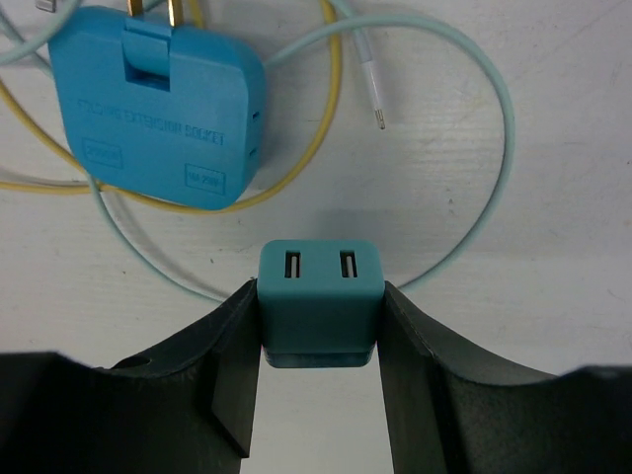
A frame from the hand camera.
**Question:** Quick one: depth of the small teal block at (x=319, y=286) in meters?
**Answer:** 0.118

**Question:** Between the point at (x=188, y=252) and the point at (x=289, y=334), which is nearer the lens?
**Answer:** point at (x=289, y=334)

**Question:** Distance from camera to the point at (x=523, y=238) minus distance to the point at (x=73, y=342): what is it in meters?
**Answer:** -0.052

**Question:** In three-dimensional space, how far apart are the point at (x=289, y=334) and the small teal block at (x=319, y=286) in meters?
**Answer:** 0.021

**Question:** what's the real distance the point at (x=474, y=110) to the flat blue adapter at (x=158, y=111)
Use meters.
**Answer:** 0.107

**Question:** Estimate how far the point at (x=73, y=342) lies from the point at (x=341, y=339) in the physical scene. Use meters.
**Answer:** 0.173

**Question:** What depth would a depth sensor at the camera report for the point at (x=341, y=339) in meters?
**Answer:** 0.129

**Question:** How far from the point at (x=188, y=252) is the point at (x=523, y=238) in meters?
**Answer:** 0.149

